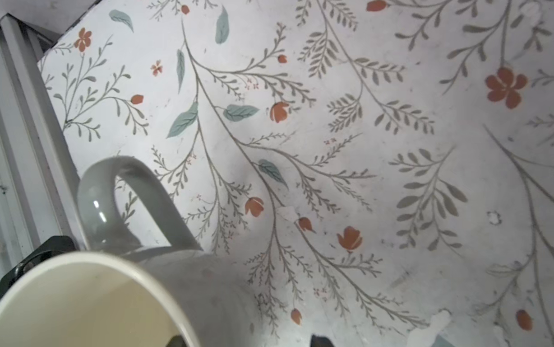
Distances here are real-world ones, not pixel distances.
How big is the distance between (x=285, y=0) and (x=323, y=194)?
0.397 feet

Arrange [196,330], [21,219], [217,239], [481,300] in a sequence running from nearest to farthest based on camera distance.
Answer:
[196,330], [481,300], [217,239], [21,219]

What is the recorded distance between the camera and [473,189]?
15.8 centimetres

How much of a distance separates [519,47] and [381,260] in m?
0.12

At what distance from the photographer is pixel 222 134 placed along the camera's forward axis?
19.5 centimetres

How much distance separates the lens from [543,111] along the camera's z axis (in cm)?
15.7

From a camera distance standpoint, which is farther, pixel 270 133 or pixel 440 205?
pixel 270 133

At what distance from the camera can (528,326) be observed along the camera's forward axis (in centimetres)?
14.4

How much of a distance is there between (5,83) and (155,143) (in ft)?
0.57

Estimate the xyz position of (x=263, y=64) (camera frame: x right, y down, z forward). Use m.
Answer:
(-0.010, -0.065, 0.196)

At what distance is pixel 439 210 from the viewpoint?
16.0 cm

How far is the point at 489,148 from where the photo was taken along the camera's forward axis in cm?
16.0

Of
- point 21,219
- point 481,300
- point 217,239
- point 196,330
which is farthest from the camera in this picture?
point 21,219

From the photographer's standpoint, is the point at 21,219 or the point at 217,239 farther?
the point at 21,219

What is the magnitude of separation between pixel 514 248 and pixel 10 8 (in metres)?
0.42

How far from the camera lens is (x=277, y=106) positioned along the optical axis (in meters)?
0.19

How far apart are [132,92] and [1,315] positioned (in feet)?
0.55

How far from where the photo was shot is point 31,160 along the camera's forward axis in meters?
0.23

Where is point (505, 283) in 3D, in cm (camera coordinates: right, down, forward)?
(10.5, 4.8, 14.9)

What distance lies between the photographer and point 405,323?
0.15 meters

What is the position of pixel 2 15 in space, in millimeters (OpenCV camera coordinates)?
(-261, -140, 268)

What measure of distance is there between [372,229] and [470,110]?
7.5cm
